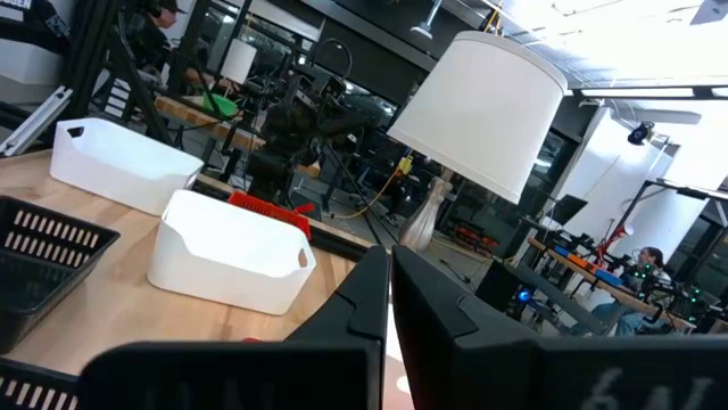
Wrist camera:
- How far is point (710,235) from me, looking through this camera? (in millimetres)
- I'd say 3858 mm.
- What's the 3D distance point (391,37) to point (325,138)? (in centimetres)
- About 418.5 cm apart.
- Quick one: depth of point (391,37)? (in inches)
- Maybe 170.8 in.
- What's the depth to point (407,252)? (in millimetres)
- About 99 mm from the camera.
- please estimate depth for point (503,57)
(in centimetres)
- 57.8 cm.
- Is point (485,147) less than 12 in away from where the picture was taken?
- No
